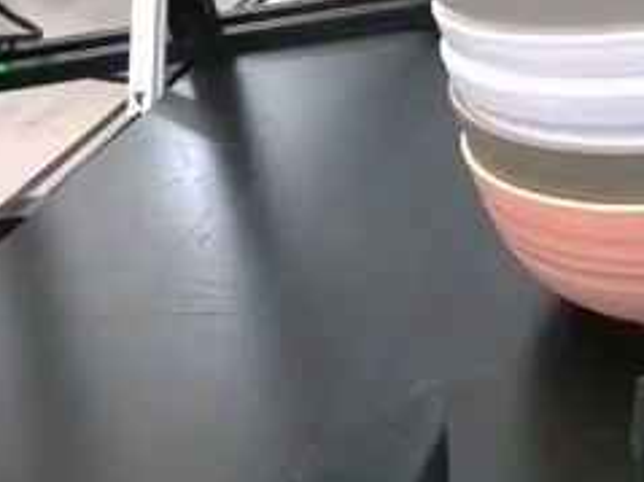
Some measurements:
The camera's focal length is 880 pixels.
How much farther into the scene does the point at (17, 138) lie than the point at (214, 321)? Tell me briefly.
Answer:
Close to 117.7 inches.
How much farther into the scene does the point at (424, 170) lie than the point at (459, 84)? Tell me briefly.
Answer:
Close to 7.7 inches.
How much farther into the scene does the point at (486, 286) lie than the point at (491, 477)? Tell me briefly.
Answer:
Close to 3.7 inches.
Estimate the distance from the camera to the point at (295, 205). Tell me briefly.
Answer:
Estimated at 19.0 inches.
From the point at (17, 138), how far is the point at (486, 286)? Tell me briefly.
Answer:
About 128.4 inches apart.
